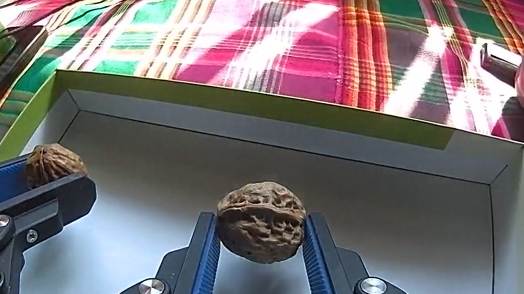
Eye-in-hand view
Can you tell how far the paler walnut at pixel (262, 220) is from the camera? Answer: 10.6 centimeters
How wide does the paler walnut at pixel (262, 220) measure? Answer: 2.9 centimeters
